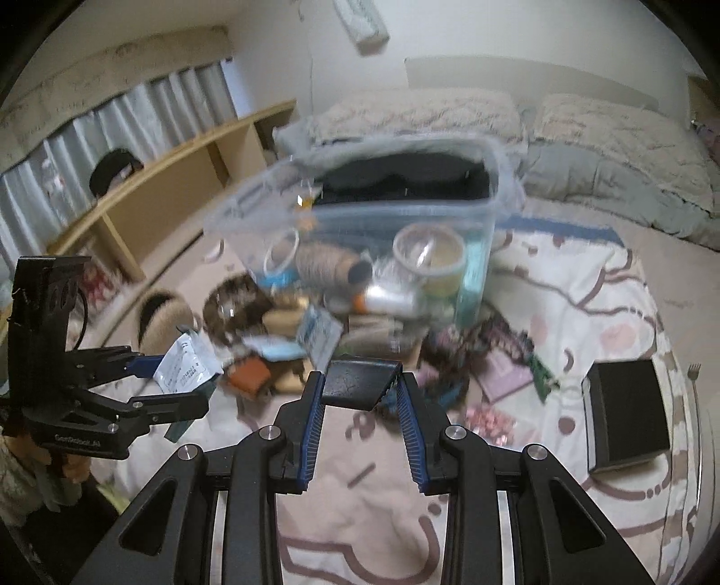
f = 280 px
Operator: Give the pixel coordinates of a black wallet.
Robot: (360, 383)
